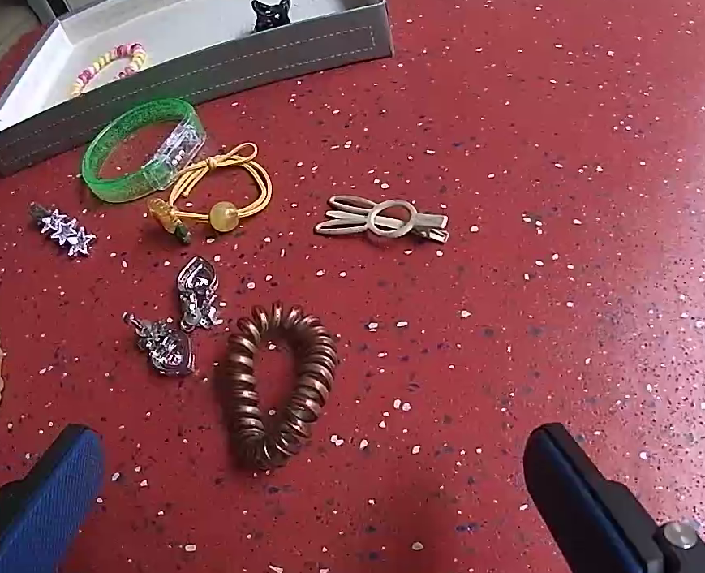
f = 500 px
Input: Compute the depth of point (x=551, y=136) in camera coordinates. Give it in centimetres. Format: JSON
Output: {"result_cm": 22.2}
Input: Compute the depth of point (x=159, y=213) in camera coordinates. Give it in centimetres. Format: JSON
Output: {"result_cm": 21.0}
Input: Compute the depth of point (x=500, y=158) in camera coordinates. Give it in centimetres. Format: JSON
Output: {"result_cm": 21.9}
